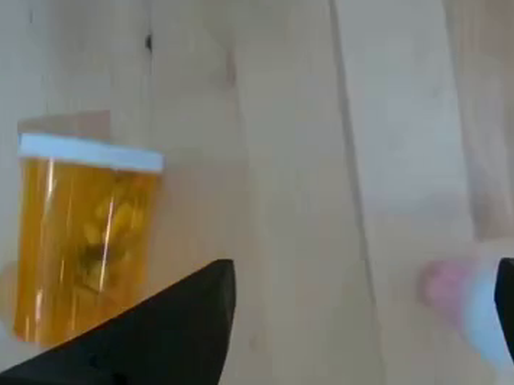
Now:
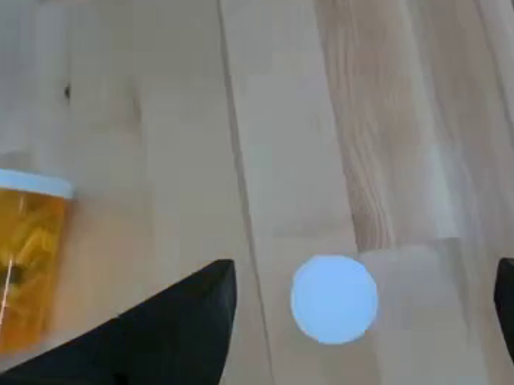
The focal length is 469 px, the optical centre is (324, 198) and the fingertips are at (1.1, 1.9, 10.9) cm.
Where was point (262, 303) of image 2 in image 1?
[372, 289]
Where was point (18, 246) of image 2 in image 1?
[104, 223]
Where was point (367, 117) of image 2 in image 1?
[491, 92]
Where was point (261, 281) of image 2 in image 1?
[372, 266]
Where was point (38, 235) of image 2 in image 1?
[126, 211]
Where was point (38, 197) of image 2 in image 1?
[124, 172]
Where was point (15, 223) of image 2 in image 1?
[100, 198]
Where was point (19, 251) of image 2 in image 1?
[106, 228]
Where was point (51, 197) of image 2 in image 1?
[138, 172]
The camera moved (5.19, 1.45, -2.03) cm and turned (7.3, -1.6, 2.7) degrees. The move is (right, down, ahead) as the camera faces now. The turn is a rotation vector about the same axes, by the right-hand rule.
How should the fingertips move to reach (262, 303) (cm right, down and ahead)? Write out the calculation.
Same point in image 1: (372, 289)
Lens distortion: small
Without the rotation = (372, 289) rotated by (-7.3, 1.6, -2.7) degrees = (393, 351)
Shift in x = 393 - 262 = 131 px
Pixels from centre = 393 - 324 = 69 px
Depth = (focal length × move right - pixels from centre × move ahead) / shift = (469 × 5.19 - 69 × (-2.03)) / 131 = (2434.11 - (-140.07)) / 131 = 2574.18 / 131 = 19.7 cm
Right of the camera = (x - centre x) × depth / focal length = (262 - 324) × 19.7 / 469 = -2.6 cm
Down from the camera = (y - centre y) × depth / focal length = (303 - 198) × 19.7 / 469 = 4.4 cm
Offset = (right, down, depth) - fingertips = (-2.6, 4.4, 19.7) - (1.1, 1.9, 10.9) = (-3.7, 2.5, 8.8) cm
Would closing now pinch that exact spot? no
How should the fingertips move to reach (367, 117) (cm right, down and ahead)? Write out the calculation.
Same point in image 1: (491, 92)
Lens distortion: small
Without the rotation = (491, 92) rotated by (-7.3, 1.6, -2.7) degrees = (498, 145)
Shift in x = 498 - 367 = 131 px
Pixels from centre = 498 - 324 = 174 px
Depth = (focal length × move right - pixels from centre × move ahead) / shift = (469 × 5.19 - 174 × (-2.03)) / 131 = (2434.11 - (-353.22)) / 131 = 2787.33 / 131 = 21.3 cm
Right of the camera = (x - centre x) × depth / focal length = (367 - 324) × 21.3 / 469 = 2.0 cm
Down from the camera = (y - centre y) × depth / focal length = (117 - 198) × 21.3 / 469 = -3.7 cm
Offset = (right, down, depth) - fingertips = (2.0, -3.7, 21.3) - (1.1, 1.9, 10.9) = (0.9, -5.6, 10.4) cm
Would closing now pinch that exact spot? no
